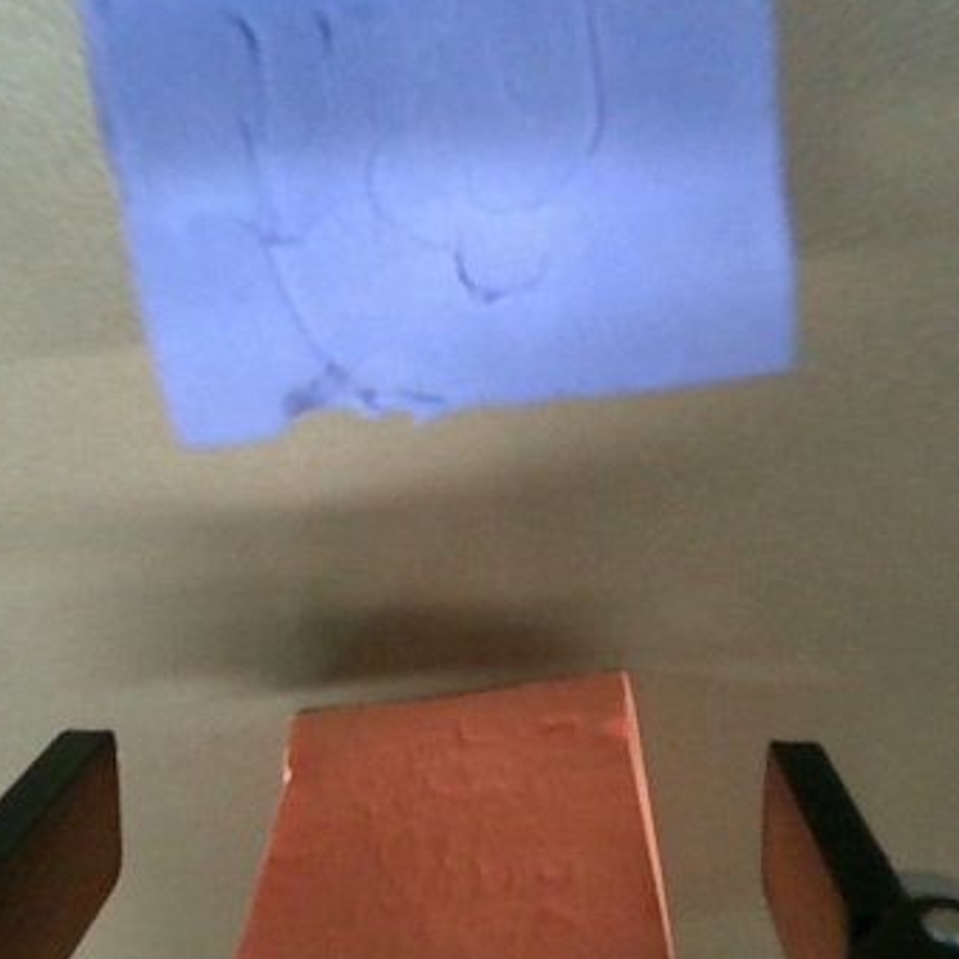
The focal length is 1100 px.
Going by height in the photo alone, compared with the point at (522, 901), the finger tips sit higher.
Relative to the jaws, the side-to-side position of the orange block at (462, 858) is 0.3 centimetres right.
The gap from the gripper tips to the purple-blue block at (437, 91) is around 11.1 centimetres.
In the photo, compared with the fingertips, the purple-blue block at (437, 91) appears higher.
